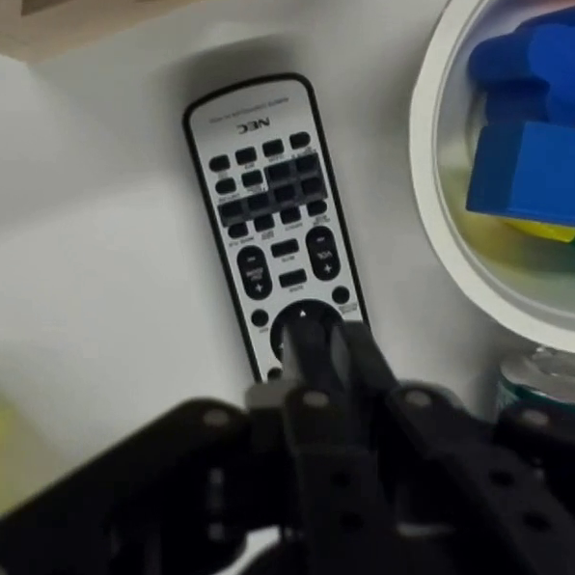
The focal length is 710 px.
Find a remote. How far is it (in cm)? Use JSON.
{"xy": [253, 125], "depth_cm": 25.9}
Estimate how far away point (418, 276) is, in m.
0.295
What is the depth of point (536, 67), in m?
0.237
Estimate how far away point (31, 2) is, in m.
0.174
